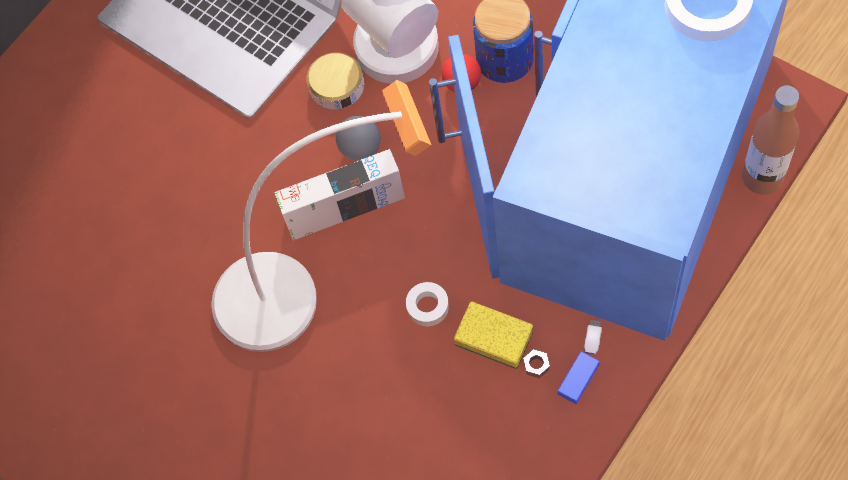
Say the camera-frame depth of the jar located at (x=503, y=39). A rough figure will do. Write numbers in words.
two hundred one centimetres
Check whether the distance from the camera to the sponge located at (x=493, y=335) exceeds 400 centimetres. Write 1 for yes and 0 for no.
0
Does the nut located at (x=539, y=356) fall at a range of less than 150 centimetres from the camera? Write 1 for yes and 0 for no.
0
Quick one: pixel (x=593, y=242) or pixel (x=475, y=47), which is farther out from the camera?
pixel (x=475, y=47)
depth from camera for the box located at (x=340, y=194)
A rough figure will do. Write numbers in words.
one hundred ninety-seven centimetres
